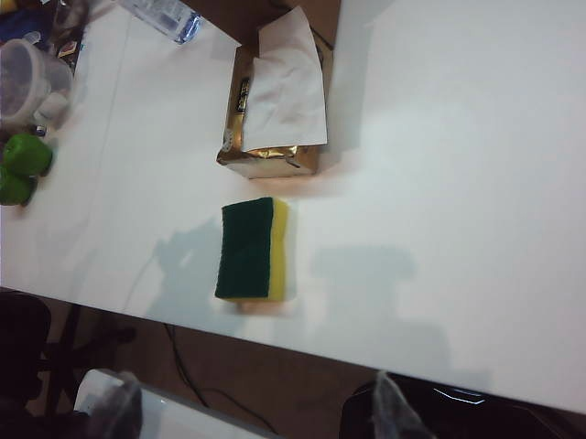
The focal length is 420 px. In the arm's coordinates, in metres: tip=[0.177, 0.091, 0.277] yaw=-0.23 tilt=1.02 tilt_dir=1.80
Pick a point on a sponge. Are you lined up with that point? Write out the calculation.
Sponge: at (252, 250)
Going straight down, the gripper lands at: (505, 370)
Gap right in the image ≈ -0.214 m
Gap up in the image ≈ 0.108 m
Image right, in the arm's axes = (cos(yaw), sin(yaw)) = (cos(-0.23), sin(-0.23)) = (0.974, -0.228)
Image up, in the arm's axes = (-sin(yaw), cos(yaw)) = (0.228, 0.974)
Move = gap right * image right + gap up * image up = -0.214 * (0.974, -0.228) + 0.108 * (0.228, 0.974) = (-0.184, 0.154) m
Target = tip + move = (0.177, 0.091) + (-0.184, 0.154) = (-0.007, 0.245) m
Length of the move = sqrt((-0.184)^2 + 0.154^2) = 0.240 m
Lined up (within 0.02 m)? 0.240 >= 0.02, so no
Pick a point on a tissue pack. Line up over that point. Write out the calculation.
Tissue pack: at (276, 110)
Going straight down, the gripper lands at: (505, 370)
Gap right in the image ≈ -0.158 m
Gap up in the image ≈ 0.231 m
Image right, in the arm's axes = (cos(yaw), sin(yaw)) = (cos(-0.23), sin(-0.23)) = (0.974, -0.228)
Image up, in the arm's axes = (-sin(yaw), cos(yaw)) = (0.228, 0.974)
Move = gap right * image right + gap up * image up = -0.158 * (0.974, -0.228) + 0.231 * (0.228, 0.974) = (-0.101, 0.261) m
Target = tip + move = (0.177, 0.091) + (-0.101, 0.261) = (0.076, 0.352) m
Length of the move = sqrt((-0.101)^2 + 0.261^2) = 0.280 m
Lined up to begin with (within 0.02 m)? 0.280 >= 0.02, so no
